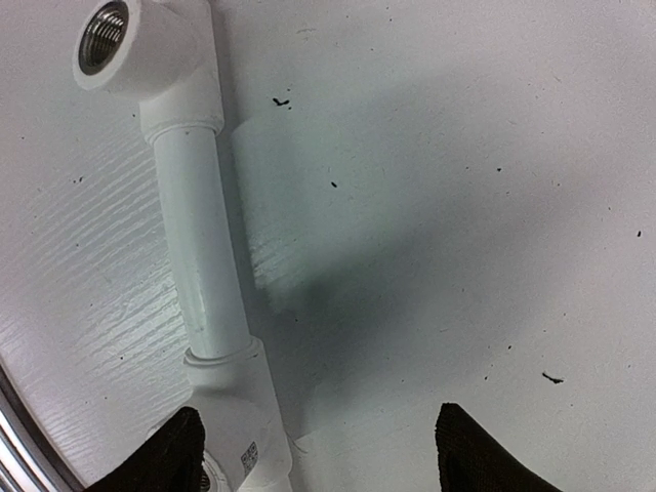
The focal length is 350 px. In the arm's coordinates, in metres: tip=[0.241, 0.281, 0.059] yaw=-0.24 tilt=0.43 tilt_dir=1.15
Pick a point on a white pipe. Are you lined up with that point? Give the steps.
White pipe: pixel (186, 151)
Going straight down, the gripper lands at: (314, 352)
Gap right in the picture ~ -0.050 m
Gap up in the picture ~ 0.087 m
Picture right, in the arm's axes = (cos(yaw), sin(yaw)) = (cos(-0.24), sin(-0.24)) = (0.971, -0.238)
Picture up, in the arm's axes = (-sin(yaw), cos(yaw)) = (0.238, 0.971)
Move = gap right * picture right + gap up * picture up = -0.050 * (0.971, -0.238) + 0.087 * (0.238, 0.971) = (-0.028, 0.096) m
New position = tip + move = (0.241, 0.281) + (-0.028, 0.096) = (0.213, 0.377) m
Distance to move = sqrt((-0.028)**2 + 0.096**2) = 0.100 m
Lined up (within 0.02 m)? 0.100 >= 0.02, so no
